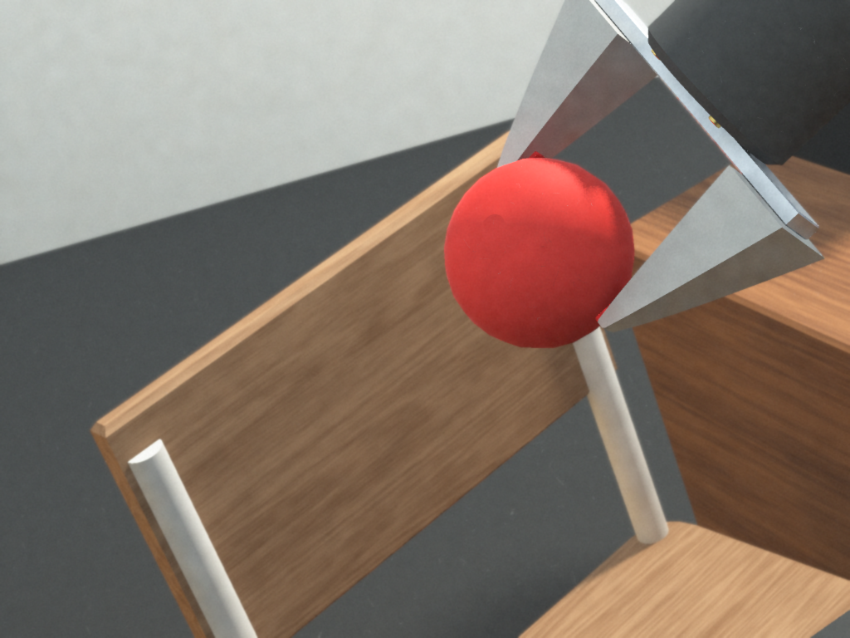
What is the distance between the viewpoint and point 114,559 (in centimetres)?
277.4

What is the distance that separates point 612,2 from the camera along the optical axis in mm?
635

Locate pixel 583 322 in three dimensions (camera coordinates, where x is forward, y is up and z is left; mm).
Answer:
(613, -1, -52)

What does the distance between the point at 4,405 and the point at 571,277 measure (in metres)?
2.85

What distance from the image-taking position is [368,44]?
3607 millimetres

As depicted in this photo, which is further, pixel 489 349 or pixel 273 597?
pixel 489 349

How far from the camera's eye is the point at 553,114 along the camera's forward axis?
2.082ft

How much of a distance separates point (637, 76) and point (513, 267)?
89 millimetres

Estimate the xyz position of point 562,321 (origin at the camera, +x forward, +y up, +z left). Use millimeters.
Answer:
(608, -1, -44)

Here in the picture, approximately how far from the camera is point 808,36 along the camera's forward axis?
0.57 metres

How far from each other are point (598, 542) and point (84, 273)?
1.62 meters

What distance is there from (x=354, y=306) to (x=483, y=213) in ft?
2.51

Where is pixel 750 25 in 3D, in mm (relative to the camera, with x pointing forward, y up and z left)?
(577, 90, -100)

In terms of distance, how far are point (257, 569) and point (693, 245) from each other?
0.82 m

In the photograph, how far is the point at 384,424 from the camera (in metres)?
1.41

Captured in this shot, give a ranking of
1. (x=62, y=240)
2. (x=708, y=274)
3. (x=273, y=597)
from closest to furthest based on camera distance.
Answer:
(x=708, y=274) < (x=273, y=597) < (x=62, y=240)

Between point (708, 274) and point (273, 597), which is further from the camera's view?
point (273, 597)

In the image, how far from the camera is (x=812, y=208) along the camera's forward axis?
167.7 cm

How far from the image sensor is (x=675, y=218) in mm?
1747

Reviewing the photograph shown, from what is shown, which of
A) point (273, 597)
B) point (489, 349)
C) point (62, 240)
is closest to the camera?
point (273, 597)

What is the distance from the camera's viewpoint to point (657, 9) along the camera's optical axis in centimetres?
353.4

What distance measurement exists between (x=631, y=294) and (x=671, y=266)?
0.69 inches

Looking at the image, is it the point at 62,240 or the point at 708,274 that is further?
the point at 62,240
